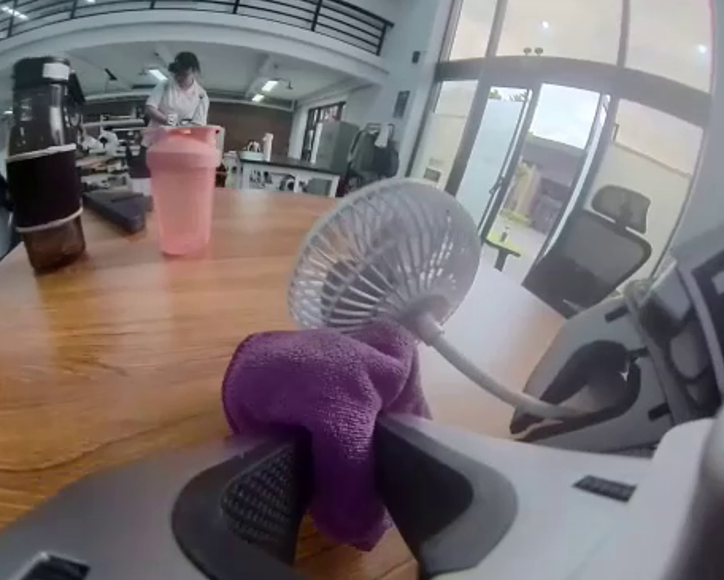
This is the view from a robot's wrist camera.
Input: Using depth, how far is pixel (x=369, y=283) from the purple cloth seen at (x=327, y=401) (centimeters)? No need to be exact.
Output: 6
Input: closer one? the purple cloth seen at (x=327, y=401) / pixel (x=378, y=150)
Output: purple cloth seen at (x=327, y=401)
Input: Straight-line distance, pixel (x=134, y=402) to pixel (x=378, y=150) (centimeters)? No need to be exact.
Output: 408
